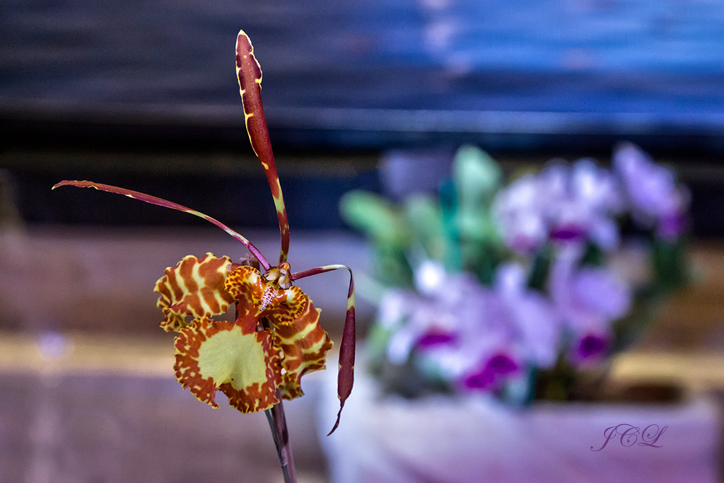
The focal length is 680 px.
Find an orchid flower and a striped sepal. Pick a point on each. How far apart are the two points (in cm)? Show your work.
Orchid flower: pixel (255, 294), depth ≈ 24.5 cm
Striped sepal: pixel (172, 206), depth ≈ 23.8 cm
Difference in the image plane ≈ 4.2 cm
Depth difference = 24.5 - 23.8 = 0.7 cm
Distance = √(difference in the image plane² + depth difference²) = √(4.2² + 0.7²) = 4.3 cm
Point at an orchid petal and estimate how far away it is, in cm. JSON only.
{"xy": [260, 130], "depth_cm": 24.0}
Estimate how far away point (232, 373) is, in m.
0.24
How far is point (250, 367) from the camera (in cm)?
24.0
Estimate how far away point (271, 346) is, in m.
0.25
